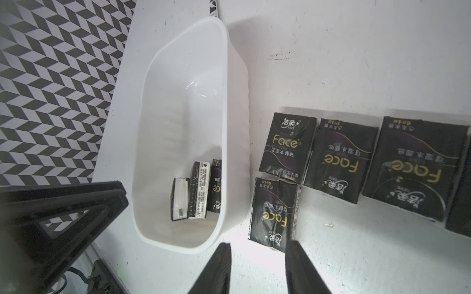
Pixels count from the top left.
> Along the tool's pointing axis, how far past the tip is the packet near (344, 145)? Report lengths in millimetres.
Approx. 63 mm
> Is the gap between the fingertips and the white storage box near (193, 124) smaller than 87 mm? Return a boolean.
False
> Need to align with the packet near (344, 145): what's my horizontal and vertical correction? Report lengths in millimetres.
Right by 78 mm, up by 31 mm
